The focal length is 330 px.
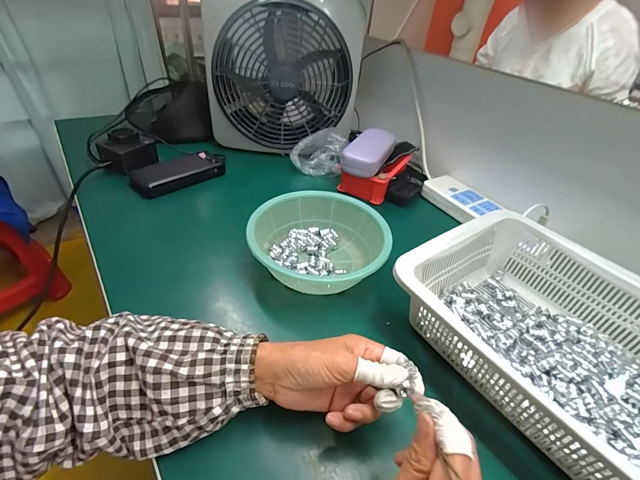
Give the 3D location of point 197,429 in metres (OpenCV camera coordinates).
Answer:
(-0.100, 0.156, 0.269)

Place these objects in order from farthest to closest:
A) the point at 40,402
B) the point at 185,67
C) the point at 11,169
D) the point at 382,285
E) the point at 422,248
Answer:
the point at 185,67
the point at 11,169
the point at 382,285
the point at 422,248
the point at 40,402

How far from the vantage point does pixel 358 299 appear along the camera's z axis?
1.379 feet

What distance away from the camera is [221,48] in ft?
2.031

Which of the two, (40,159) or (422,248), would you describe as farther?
(40,159)

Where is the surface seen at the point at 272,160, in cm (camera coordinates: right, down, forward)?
(-10.6, -17.5, 72.1)

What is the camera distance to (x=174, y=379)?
0.262 m

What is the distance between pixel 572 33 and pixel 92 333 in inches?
53.87

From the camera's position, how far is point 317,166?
68.1 centimetres

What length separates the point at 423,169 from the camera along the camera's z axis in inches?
28.47

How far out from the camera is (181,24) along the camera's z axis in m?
1.650

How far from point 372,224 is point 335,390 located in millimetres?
256

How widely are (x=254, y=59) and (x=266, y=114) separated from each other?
102mm

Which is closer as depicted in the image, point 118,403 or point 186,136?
point 118,403

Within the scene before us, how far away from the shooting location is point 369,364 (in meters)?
0.271

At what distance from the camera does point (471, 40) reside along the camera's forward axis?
2082 mm

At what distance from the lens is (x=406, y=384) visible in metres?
0.260

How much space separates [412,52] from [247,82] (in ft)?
1.084

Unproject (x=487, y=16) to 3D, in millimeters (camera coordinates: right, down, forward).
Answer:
(1004, -1338, 1960)

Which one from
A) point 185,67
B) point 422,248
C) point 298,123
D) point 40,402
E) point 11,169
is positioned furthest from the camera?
point 185,67

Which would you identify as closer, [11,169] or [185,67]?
[11,169]

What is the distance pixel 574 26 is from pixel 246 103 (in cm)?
101.6

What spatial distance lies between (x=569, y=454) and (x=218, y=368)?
0.965 ft
